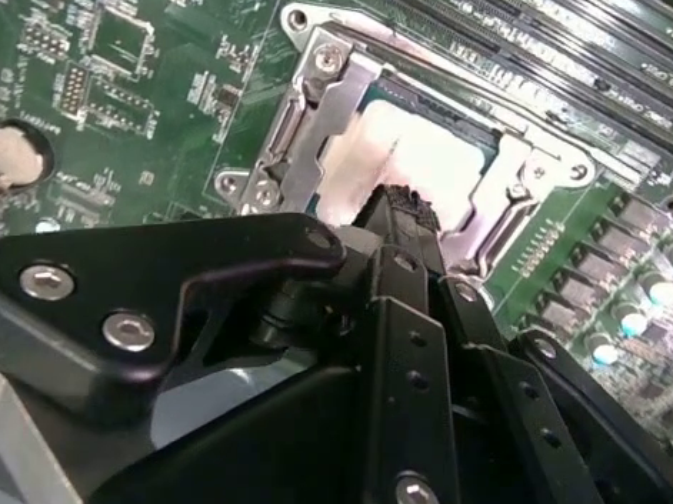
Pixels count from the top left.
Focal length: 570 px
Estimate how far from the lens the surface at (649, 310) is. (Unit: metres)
roughly 0.189m

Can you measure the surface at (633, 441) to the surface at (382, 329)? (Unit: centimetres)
roughly 4.9cm

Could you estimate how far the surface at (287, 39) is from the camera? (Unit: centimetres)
roughly 16.3cm

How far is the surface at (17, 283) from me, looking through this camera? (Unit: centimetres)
roughly 6.9cm

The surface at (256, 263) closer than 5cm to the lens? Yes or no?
no

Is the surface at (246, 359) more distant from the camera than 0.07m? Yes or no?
yes

